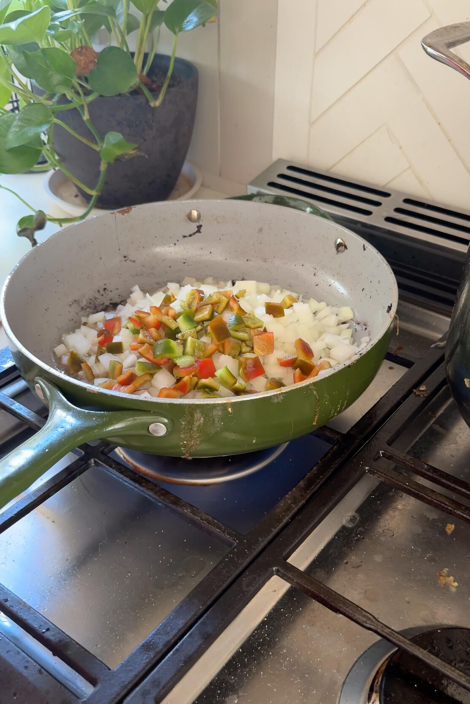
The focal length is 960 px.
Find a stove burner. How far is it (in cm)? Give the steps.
Location: (198, 465)
Edges: (124, 461), (284, 448)
Size in the image = sqrt((284 - 124)**2 + (461 - 448)**2) = 161 px
Actual size ~ 11.0 cm
Distance from the camera = focal length * actual size / size in the image = 960 * 11.0 / 161 = 65.6 cm
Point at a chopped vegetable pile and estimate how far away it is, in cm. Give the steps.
Location: (208, 341)
Edges: (55, 351), (366, 338)
Size in the image = sqrt((366 - 55)**2 + (351 - 338)**2) = 311 px
Actual size ~ 22.3 cm
Distance from the camera = focal length * actual size / size in the image = 960 * 22.3 / 311 = 68.8 cm
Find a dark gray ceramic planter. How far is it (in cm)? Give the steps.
Location: (139, 130)
Edges: (82, 191), (197, 82)
Size in the image = sqrt((197 - 82)**2 + (191 - 82)**2) = 158 px
Actual size ~ 13.7 cm
Distance from the camera = focal length * actual size / size in the image = 960 * 13.7 / 158 = 83.2 cm
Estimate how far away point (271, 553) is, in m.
0.576
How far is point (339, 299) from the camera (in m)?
0.727
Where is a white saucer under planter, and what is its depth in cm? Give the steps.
Location: (80, 205)
Edges: (48, 195), (200, 183)
Size in the image = sqrt((200 - 48)**2 + (195 - 183)**2) = 152 px
Actual size ~ 14.3 cm
Distance from the camera = focal length * actual size / size in the image = 960 * 14.3 / 152 = 90.3 cm
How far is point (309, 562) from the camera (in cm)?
60.5
